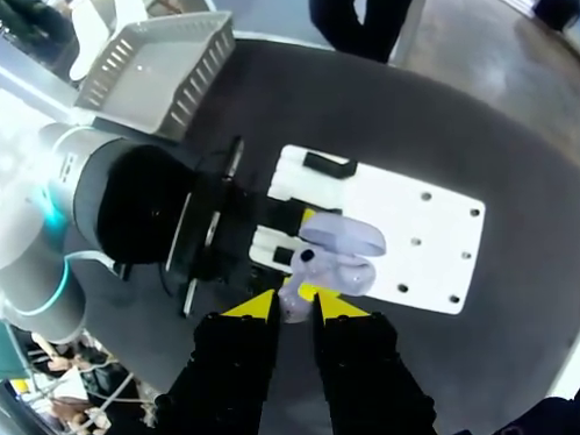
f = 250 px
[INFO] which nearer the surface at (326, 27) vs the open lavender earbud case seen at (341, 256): the open lavender earbud case seen at (341, 256)
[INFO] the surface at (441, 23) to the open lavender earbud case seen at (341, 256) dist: 180.0 centimetres
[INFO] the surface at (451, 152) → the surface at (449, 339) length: 26.1 centimetres
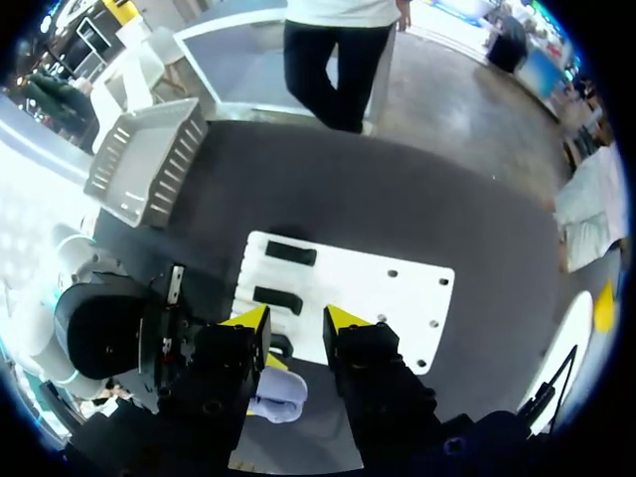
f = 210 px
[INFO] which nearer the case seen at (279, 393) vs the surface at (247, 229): the case seen at (279, 393)
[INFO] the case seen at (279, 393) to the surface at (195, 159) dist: 37.6 centimetres
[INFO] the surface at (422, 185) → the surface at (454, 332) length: 22.3 centimetres
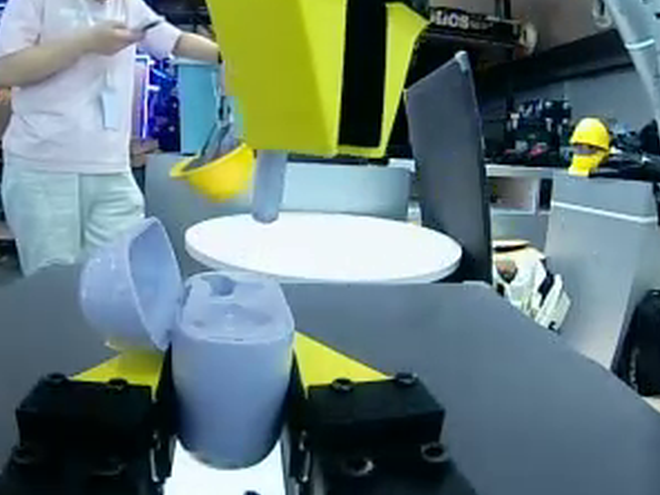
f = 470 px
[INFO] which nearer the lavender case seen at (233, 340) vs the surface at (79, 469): the surface at (79, 469)
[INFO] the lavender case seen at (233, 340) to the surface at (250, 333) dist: 0.4 centimetres
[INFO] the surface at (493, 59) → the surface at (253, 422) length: 659.9 centimetres
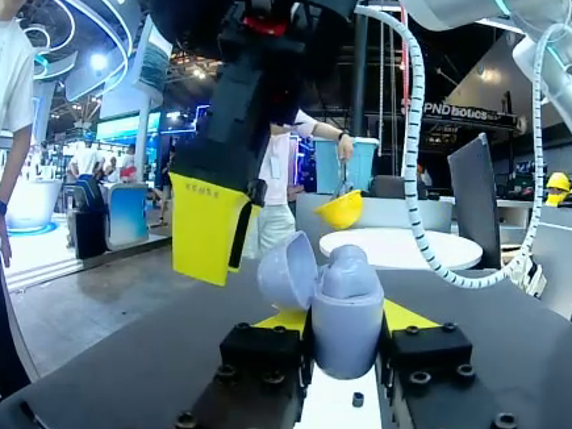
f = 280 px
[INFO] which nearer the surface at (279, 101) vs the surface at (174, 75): the surface at (279, 101)
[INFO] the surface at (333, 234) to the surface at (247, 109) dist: 109.6 centimetres
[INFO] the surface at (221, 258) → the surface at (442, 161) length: 580.7 centimetres
